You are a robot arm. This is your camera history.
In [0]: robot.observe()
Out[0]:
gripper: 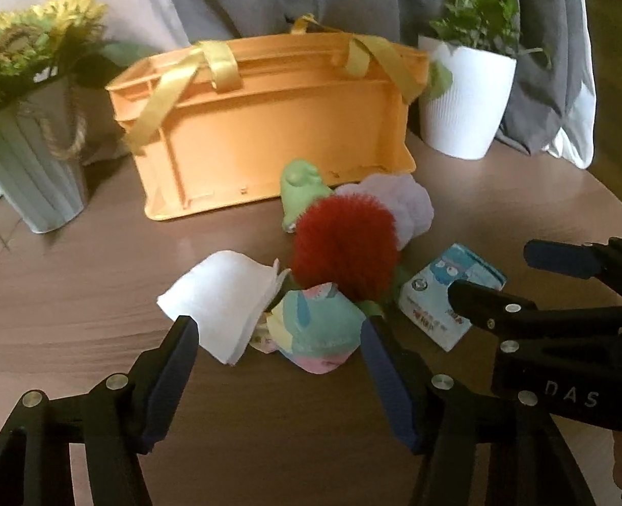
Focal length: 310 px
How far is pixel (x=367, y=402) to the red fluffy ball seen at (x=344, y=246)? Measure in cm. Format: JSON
{"estimate_cm": 9}

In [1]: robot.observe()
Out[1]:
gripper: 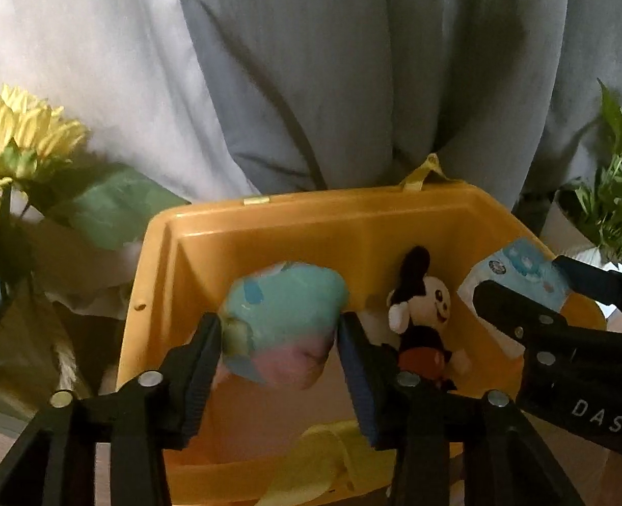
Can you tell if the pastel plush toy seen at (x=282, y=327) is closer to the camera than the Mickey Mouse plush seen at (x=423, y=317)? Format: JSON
{"estimate": true}

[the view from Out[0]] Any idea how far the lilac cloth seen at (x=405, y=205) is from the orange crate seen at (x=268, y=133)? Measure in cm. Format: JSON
{"estimate_cm": 13}

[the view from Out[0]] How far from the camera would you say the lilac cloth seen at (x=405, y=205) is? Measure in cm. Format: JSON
{"estimate_cm": 22}

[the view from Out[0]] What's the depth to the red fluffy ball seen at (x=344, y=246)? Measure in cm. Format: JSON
{"estimate_cm": 19}

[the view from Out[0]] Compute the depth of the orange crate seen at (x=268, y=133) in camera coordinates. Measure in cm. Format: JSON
{"estimate_cm": 26}

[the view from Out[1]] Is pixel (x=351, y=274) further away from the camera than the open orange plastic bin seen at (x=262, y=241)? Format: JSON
{"estimate": true}

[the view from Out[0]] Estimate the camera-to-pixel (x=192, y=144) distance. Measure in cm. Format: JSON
{"estimate_cm": 24}

